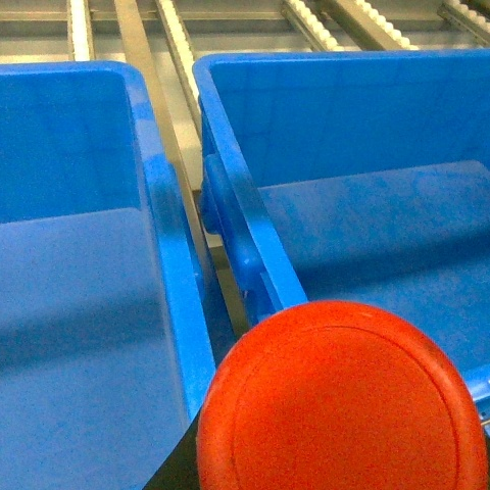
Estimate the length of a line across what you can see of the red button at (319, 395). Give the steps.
Physical span ≈ 4.3 cm
Edges: (207, 395), (471, 395)
Span in pixels = 471 - 207 = 264 px
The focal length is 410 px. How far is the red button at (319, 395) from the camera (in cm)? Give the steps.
Depth = focal length · physical span / span in pixels = 410 · 4.3 / 264 = 6.7 cm
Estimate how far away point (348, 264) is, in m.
0.446
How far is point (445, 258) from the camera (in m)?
0.471
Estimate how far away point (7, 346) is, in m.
0.341
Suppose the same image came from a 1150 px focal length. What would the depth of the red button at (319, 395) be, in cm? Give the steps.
Depth = focal length · physical span / span in pixels = 1150 · 4.3 / 264 = 18.7 cm
